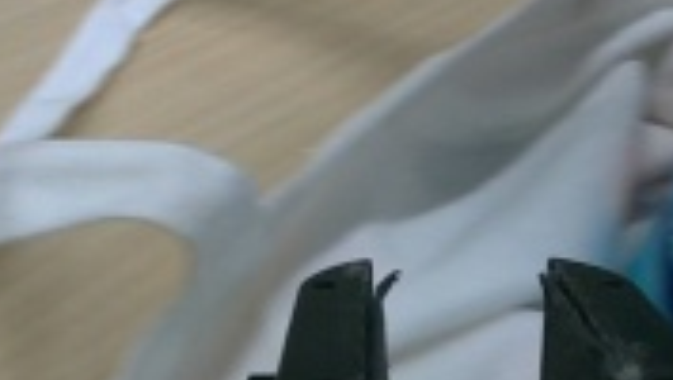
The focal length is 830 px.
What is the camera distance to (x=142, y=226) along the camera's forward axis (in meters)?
0.280

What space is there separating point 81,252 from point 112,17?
0.127 m

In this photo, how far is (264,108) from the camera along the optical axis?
328mm

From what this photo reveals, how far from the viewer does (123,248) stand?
10.71 inches

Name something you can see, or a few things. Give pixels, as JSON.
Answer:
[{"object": "white cloth", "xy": [484, 172]}]

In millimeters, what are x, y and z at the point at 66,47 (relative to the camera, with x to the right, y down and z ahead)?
(-108, -56, 348)

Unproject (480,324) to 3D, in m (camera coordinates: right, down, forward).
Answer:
(0.041, 0.038, 0.226)

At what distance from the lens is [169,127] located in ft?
1.036

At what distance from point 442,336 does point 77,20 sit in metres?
0.222

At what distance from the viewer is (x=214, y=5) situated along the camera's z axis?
376 millimetres

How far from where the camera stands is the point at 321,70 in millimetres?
348

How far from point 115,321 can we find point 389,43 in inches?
6.99

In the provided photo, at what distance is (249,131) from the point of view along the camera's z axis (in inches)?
12.51

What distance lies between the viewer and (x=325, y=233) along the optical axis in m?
0.259
